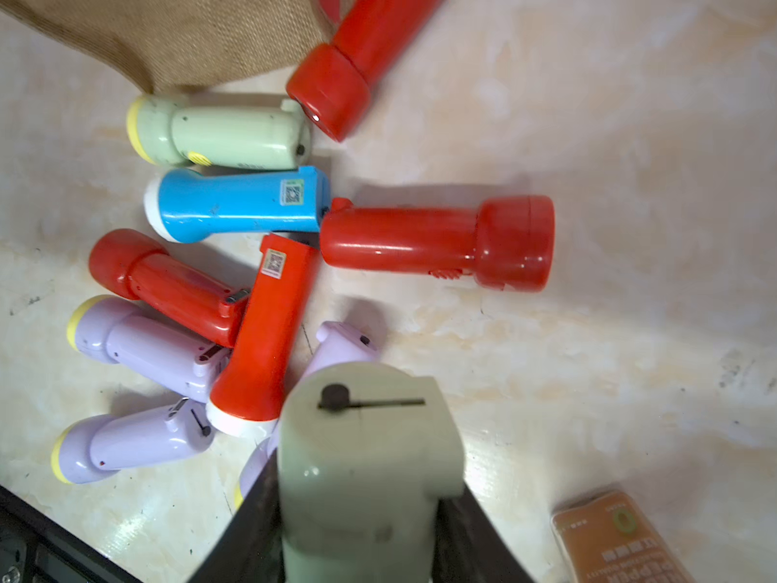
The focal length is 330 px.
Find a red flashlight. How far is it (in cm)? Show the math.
Location: (495, 241)
Opposite edges: (320, 243), (553, 243)
Apparent span = 553 - 320 = 233 px
True span ≈ 11.9 cm
Distance from the camera = focal length · true span / apparent span = 330 · 11.9 / 233 = 16.9 cm
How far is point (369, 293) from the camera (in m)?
0.217
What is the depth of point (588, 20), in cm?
17.9
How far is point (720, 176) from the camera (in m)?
0.162
